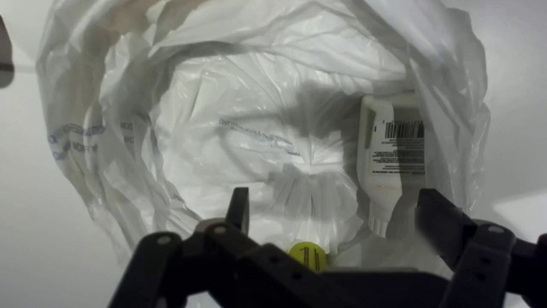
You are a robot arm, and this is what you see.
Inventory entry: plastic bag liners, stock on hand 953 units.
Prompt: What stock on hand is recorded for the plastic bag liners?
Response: 953 units

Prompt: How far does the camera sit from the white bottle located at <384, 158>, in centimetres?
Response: 22.5 cm

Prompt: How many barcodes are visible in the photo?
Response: One

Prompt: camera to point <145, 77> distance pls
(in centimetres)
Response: 24.6 cm

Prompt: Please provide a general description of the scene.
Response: The view looks down into an open, crumpled plastic bag resting on a pale surface. Some items are visible in and around the bag, and the dark fingers of a gripper extend into the view from the lower edge.

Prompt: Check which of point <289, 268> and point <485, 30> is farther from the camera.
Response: point <485, 30>

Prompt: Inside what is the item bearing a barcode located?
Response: Inside a white plastic bag

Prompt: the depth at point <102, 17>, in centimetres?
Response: 19.2 cm

